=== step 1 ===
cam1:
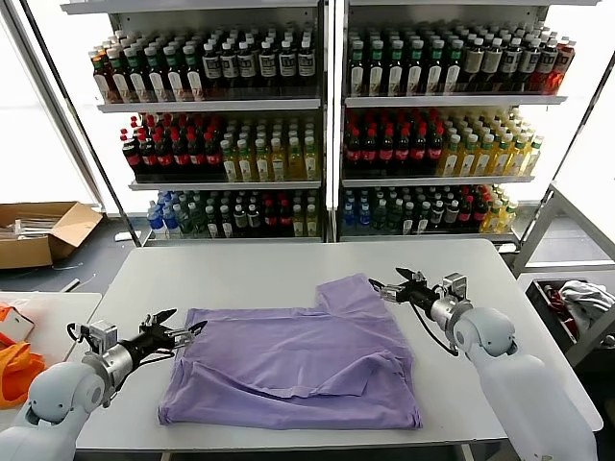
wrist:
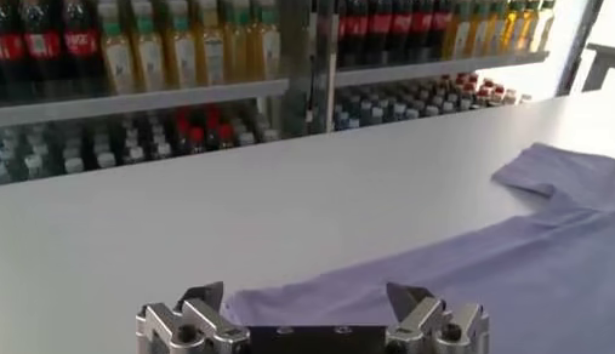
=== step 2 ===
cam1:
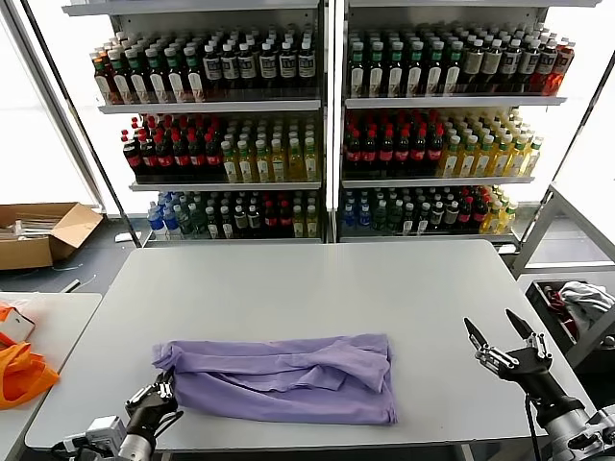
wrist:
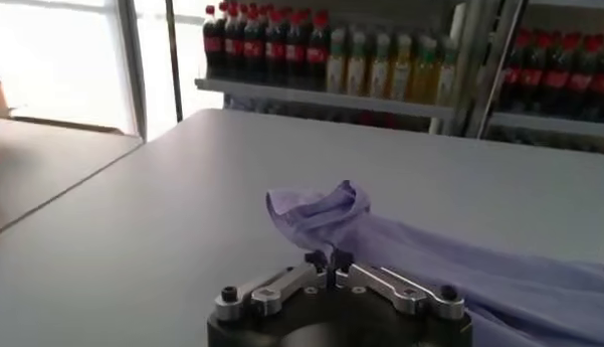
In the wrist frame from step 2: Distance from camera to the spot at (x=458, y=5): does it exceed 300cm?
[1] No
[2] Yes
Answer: [1] No
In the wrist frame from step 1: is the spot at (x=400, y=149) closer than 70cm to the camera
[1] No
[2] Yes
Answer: [2] Yes
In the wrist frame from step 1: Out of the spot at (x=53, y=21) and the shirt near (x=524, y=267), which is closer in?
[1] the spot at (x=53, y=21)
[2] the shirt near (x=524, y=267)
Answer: [2] the shirt near (x=524, y=267)
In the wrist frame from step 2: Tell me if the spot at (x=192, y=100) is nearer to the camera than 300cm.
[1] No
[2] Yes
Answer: [2] Yes
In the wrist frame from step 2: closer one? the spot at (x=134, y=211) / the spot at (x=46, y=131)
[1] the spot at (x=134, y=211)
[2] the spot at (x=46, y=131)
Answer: [1] the spot at (x=134, y=211)
